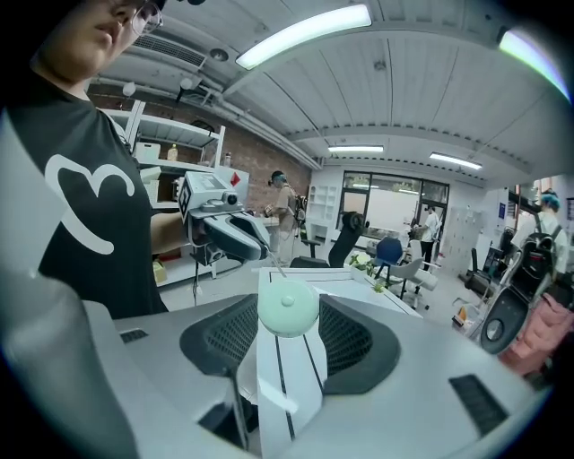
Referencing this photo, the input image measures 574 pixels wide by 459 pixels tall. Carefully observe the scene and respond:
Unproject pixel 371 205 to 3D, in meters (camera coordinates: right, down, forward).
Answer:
(2.716, -0.726, 3.937)

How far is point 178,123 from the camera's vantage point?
37.04 inches

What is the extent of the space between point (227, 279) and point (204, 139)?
1.901 meters

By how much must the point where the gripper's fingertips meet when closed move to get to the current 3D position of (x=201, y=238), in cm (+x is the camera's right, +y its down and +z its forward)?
(-13.4, -3.7, 9.3)

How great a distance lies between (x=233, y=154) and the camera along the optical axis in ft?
7.247

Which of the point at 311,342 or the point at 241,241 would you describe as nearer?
the point at 241,241

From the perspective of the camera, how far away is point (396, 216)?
11.555 ft

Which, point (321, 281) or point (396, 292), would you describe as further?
point (396, 292)

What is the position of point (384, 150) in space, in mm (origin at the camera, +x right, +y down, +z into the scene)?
(2488, -2012, 2764)

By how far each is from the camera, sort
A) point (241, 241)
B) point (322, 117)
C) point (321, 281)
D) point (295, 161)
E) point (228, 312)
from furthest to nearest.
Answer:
point (295, 161), point (322, 117), point (321, 281), point (241, 241), point (228, 312)

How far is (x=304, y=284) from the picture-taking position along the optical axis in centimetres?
11.5

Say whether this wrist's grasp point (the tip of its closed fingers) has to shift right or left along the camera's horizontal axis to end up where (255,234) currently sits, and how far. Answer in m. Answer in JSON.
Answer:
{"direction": "left", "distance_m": 0.044}

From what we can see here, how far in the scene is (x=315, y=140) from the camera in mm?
3121

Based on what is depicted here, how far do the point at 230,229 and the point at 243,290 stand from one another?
172.3 centimetres

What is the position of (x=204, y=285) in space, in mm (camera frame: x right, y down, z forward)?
(-1077, 748, 1528)

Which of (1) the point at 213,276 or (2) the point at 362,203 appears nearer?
(1) the point at 213,276

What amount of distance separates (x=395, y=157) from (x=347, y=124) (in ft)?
6.439

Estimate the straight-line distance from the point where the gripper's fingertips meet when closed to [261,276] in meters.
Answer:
0.526

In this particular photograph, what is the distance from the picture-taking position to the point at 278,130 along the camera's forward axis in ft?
9.407

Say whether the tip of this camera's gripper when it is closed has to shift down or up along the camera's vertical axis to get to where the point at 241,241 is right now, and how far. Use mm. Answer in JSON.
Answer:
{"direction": "up", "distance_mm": 36}

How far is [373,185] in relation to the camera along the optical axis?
3812 millimetres

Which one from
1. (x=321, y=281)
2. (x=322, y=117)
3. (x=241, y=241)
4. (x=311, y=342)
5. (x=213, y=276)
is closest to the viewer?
(x=241, y=241)

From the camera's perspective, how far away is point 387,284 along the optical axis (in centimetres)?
129.4

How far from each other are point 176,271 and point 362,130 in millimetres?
3858

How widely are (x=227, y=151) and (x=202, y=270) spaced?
6.555 ft

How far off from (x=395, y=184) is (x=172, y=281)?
5522 mm

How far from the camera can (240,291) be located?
1.579m
